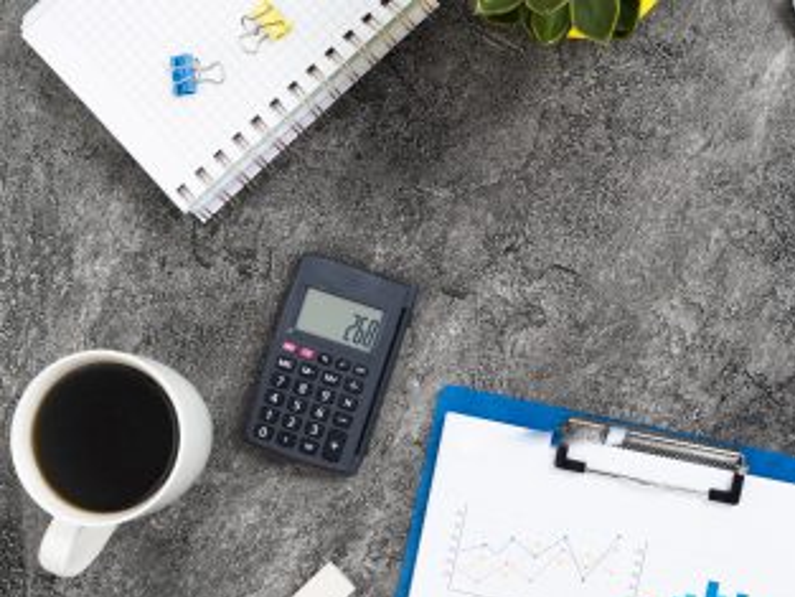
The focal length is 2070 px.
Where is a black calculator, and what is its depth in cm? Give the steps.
Pixel: (328, 364)
Opposite edges: (298, 458), (361, 270)
Span in pixels = sqrt((361 - 298)^2 + (458 - 270)^2) = 198 px
Actual span ≈ 10.5 cm
Depth = focal length * actual span / span in pixels = 2070 * 10.5 / 198 = 109.8 cm
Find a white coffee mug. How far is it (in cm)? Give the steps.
Pixel: (74, 519)
Opposite edges: (39, 560), (176, 372)
Span in pixels = sqrt((176 - 39)^2 + (560 - 372)^2) = 233 px
Actual span ≈ 11.6 cm
Depth = focal length * actual span / span in pixels = 2070 * 11.6 / 233 = 103.1 cm
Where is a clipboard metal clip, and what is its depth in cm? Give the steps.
Pixel: (648, 448)
Opposite edges: (560, 435), (748, 473)
Span in pixels = sqrt((748 - 560)^2 + (473 - 435)^2) = 192 px
Actual span ≈ 10.2 cm
Depth = focal length * actual span / span in pixels = 2070 * 10.2 / 192 = 110.0 cm
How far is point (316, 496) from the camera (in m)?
1.11
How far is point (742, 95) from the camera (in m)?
1.12
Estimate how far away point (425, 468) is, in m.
1.12
